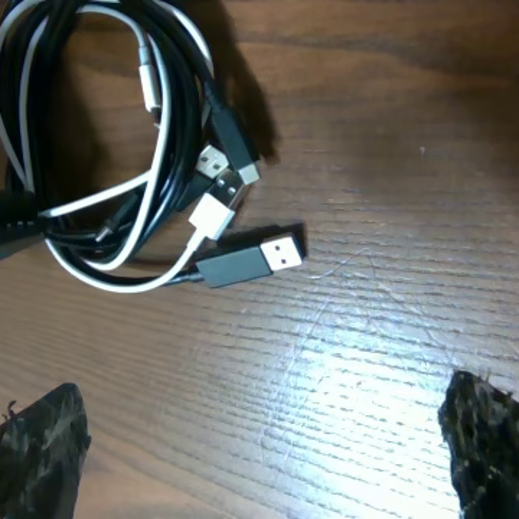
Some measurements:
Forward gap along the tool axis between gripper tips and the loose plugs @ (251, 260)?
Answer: 3.3 inches forward.
